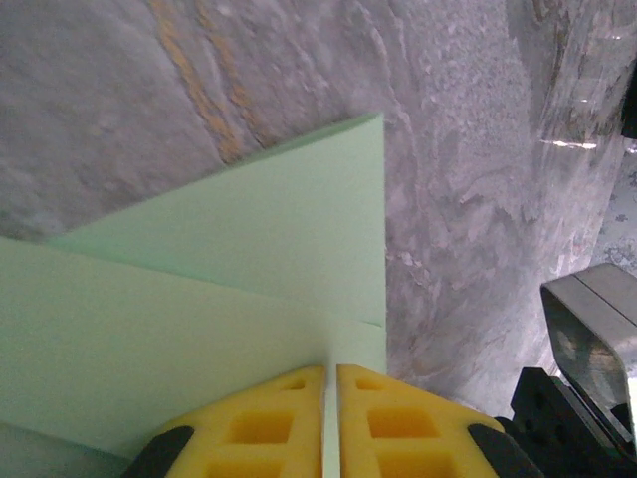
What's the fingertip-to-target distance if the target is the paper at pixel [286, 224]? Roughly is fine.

about 4 centimetres

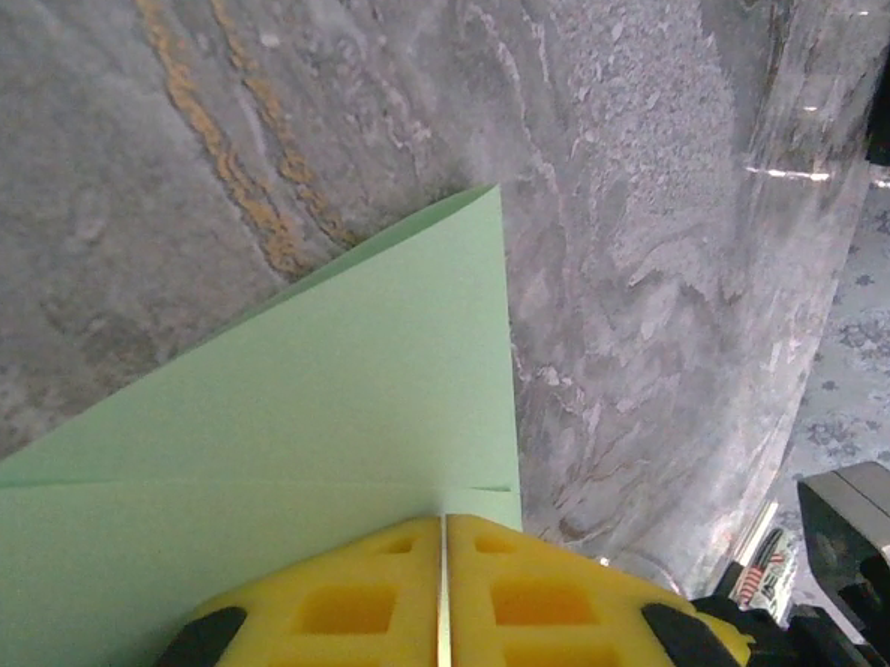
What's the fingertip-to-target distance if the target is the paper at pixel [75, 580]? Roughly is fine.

about 5 centimetres

